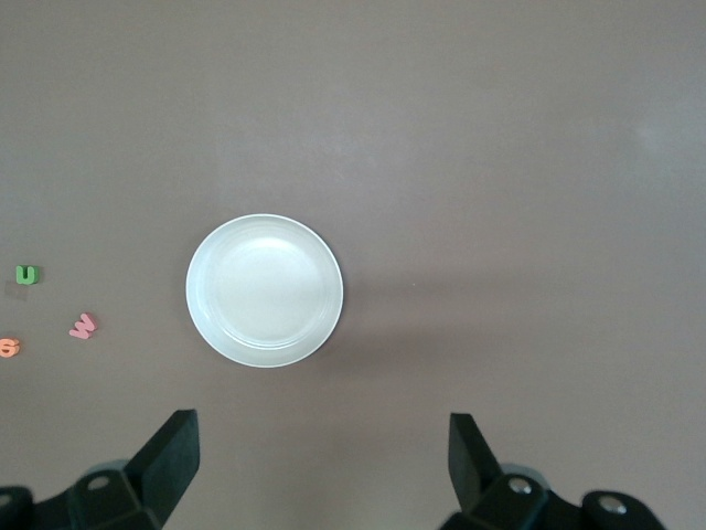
Checking: how far is pixel (381, 76) from my camera right now? No need to be exact.
53 cm or so.
Compute the depth of pixel (10, 177) in camera coordinates. No need to be exact.
Approximately 54 cm.
camera to pixel (375, 491) distance pls
No need to be exact.
Close to 60 cm.
Work out how far pixel (281, 161) is from the camera's viewpoint. No need to be exact.
That's 54 cm.
Is pixel (585, 389) at less than 100 cm from the camera? (yes/no)
yes
From where this photo was taken, how far away is pixel (23, 237)? No need to be exact.
55 cm from the camera.
